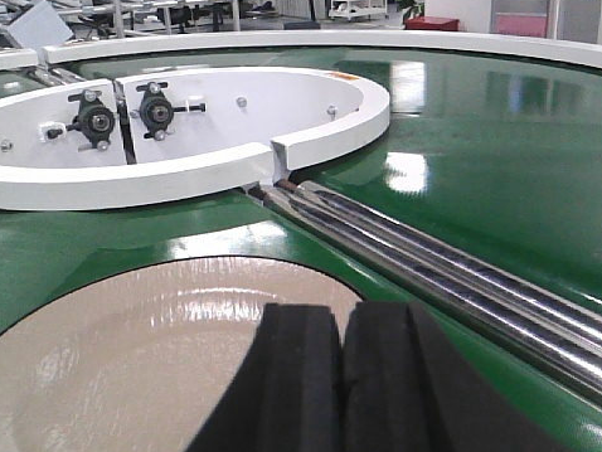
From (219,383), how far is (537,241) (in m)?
0.310

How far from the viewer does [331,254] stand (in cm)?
53.3

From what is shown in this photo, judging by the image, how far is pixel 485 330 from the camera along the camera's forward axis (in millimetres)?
422

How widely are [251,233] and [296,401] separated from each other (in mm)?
495

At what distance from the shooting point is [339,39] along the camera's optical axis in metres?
1.575

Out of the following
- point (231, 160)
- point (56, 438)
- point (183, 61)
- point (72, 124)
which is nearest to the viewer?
point (56, 438)

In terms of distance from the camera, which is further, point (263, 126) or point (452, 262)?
point (263, 126)

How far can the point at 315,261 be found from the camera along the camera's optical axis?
52.7 cm

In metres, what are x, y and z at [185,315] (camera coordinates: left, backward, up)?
(0.072, -0.402, -0.056)

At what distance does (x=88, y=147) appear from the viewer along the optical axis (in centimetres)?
108.7

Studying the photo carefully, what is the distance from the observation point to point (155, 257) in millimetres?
549

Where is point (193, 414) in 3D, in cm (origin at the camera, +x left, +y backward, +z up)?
(5.5, -33.6, -9.7)

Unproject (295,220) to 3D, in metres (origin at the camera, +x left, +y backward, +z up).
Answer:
(0.005, -0.608, 0.005)

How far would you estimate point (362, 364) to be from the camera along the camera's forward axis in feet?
0.321

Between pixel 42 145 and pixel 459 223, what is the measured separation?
2.390 feet

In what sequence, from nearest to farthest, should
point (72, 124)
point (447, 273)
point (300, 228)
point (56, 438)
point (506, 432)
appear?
point (506, 432)
point (56, 438)
point (447, 273)
point (300, 228)
point (72, 124)

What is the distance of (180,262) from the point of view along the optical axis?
43.5cm

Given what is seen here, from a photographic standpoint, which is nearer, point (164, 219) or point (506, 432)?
point (506, 432)

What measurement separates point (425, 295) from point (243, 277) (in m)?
0.145

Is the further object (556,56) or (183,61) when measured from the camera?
(183,61)

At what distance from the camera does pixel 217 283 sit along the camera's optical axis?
0.420 metres

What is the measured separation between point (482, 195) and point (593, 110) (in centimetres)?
39.2

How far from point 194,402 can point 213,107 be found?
874 mm
